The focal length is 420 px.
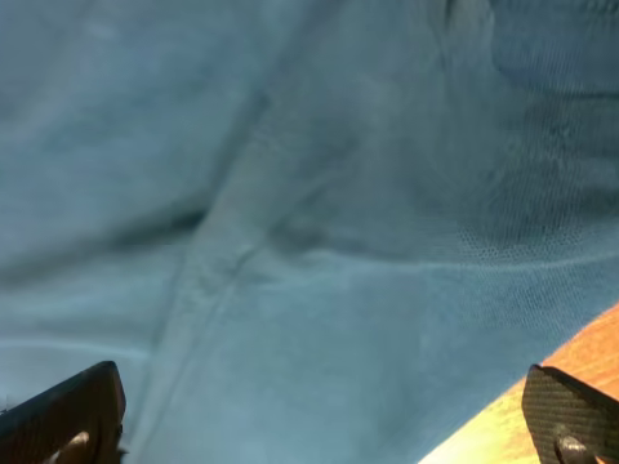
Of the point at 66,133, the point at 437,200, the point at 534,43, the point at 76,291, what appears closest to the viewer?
the point at 534,43

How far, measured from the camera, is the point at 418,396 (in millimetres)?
178

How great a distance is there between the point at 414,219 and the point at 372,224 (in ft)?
0.051

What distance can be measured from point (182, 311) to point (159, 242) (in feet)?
0.112

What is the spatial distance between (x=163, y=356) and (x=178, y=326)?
0.022 m

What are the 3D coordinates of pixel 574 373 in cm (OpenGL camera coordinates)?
(10.2, -5.4, -15.4)

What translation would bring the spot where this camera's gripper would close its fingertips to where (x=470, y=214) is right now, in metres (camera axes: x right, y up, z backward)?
(0.050, 0.041, -0.046)

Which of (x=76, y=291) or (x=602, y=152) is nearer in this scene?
(x=602, y=152)

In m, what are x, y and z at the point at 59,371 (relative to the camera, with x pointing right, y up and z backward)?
(-0.135, -0.076, -0.233)

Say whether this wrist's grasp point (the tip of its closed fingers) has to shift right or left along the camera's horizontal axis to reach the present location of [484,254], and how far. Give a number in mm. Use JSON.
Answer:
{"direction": "right", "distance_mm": 57}

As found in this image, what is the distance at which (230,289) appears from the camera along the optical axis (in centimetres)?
18.0

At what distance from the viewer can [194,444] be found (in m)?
0.229

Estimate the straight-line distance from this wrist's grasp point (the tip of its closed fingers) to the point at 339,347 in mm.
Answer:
85

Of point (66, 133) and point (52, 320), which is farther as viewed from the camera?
point (52, 320)

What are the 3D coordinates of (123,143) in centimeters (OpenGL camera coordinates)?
(-7.2, 3.4, -16.6)

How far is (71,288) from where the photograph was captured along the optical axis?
0.205m

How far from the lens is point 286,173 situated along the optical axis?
0.153 m

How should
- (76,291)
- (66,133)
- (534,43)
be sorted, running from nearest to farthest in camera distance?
(534,43) → (66,133) → (76,291)

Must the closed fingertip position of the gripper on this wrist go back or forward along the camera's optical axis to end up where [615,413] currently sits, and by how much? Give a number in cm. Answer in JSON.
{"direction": "back", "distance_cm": 2.9}

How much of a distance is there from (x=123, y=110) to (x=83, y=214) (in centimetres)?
5.3

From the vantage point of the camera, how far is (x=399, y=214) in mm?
148

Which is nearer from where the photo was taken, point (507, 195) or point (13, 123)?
point (507, 195)

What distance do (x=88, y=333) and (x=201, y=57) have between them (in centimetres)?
15.0

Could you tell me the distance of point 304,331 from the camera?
179 millimetres

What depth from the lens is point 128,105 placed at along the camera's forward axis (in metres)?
0.159

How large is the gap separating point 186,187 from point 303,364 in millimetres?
91

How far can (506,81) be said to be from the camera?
0.122m
